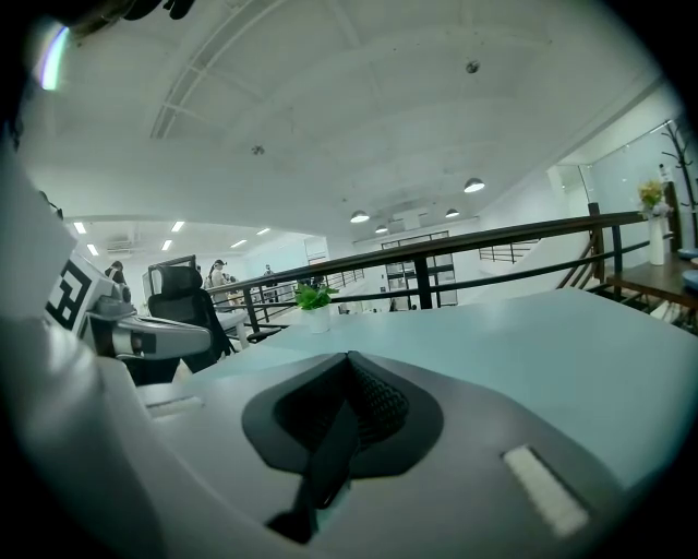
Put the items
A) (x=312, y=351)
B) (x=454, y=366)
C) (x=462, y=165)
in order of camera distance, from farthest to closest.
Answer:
(x=462, y=165), (x=312, y=351), (x=454, y=366)

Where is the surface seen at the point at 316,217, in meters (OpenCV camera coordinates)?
(-1.000, -1.709, 4.906)

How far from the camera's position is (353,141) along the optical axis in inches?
117.86

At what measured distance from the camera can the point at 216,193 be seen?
231.1cm

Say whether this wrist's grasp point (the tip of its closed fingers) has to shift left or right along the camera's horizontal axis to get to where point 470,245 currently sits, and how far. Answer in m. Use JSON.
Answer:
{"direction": "right", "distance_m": 0.573}

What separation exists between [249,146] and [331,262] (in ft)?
10.906

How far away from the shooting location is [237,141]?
7.173ft

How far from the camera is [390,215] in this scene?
635.8 centimetres

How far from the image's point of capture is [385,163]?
3845 millimetres

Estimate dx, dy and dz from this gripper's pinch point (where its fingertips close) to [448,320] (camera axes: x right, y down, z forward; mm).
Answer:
(323, 97, 363)

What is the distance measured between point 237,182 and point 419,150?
13.725 ft

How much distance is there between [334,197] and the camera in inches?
204.14

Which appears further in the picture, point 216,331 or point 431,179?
point 431,179

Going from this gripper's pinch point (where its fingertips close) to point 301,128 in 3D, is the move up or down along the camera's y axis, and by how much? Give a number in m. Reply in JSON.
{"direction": "up", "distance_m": 2.723}

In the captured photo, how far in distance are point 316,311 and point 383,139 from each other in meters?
4.009

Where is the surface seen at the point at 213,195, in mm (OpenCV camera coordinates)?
(-2400, -1363, 2275)

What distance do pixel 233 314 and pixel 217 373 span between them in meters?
0.983

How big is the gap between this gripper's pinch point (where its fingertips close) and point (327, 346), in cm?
40.7

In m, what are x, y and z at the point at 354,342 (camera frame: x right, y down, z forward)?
(0.017, 0.207, 0.474)

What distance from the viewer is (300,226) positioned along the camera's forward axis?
439.6 centimetres

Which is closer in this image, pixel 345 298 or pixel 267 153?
pixel 345 298

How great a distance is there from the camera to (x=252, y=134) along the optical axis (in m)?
2.194

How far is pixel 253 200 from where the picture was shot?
3011mm

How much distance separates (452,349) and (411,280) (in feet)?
25.009

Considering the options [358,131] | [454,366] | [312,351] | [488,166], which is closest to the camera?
[454,366]

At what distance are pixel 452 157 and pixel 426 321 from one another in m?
5.218

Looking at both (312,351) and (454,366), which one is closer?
(454,366)
